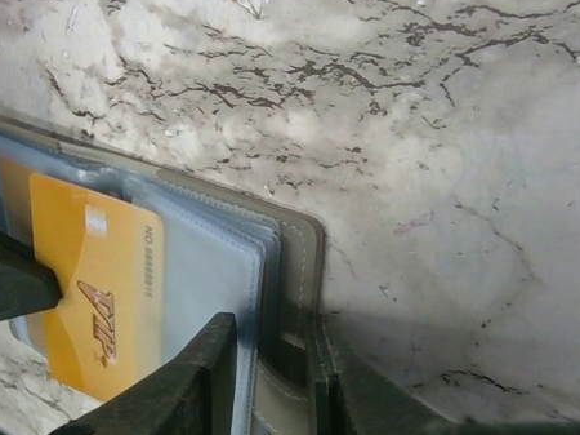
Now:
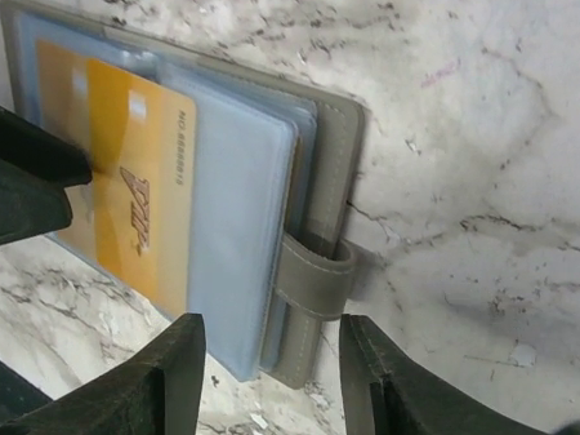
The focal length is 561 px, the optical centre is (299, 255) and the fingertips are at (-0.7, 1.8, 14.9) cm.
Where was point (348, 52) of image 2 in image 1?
[316, 190]
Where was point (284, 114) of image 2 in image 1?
[248, 233]
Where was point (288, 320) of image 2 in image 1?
out of view
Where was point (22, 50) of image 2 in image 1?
out of view
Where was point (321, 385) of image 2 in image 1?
out of view
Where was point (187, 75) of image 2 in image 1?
[150, 190]
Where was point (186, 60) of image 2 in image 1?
[147, 173]
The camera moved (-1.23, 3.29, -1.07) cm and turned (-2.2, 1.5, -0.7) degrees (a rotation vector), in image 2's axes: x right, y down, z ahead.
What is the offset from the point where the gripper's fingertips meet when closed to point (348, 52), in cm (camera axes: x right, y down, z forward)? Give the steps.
Same point in image 1: (316, 190)
Lens distortion: small
Without the rotation = (316, 190) rotated by (2.2, -1.5, 0.7) degrees = (302, 168)
Disparity in y = 168 - 52 = 116 px
Pixels from centre = 168 - 255 = -87 px
Depth = (focal length × move down - pixels from centre × move ahead) / disparity = (561 × 3.29 - (-87) × (-1.07)) / 116 = (1845.69 - 93.09) / 116 = 1752.6 / 116 = 15.1 cm
Right of the camera = (x - centre x) × depth / focal length = (348 - 299) × 15.1 / 561 = 1.3 cm
Down from the camera = (y - centre y) × depth / focal length = (52 - 255) × 15.1 / 561 = -5.5 cm
From the fingertips = (right, down, depth) - fingertips = (1.3, -5.5, 15.1) - (-0.7, 1.8, 14.9) = (2.0, -7.3, 0.2) cm
Between the fingers? no
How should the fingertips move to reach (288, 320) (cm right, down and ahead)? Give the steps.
Same point in image 1: out of view, so can't triangulate
Depth ≈ 19.7 cm
Right of the camera = (x - centre x) × depth / focal length = (288 - 299) × 19.7 / 561 = -0.4 cm
Down from the camera = (y - centre y) × depth / focal length = (320 - 255) × 19.7 / 561 = 2.3 cm
From the fingertips = (right, down, depth) - fingertips = (-0.4, 2.3, 19.7) - (-0.7, 1.8, 14.9) = (0.3, 0.5, 4.8) cm
Between the fingers? no
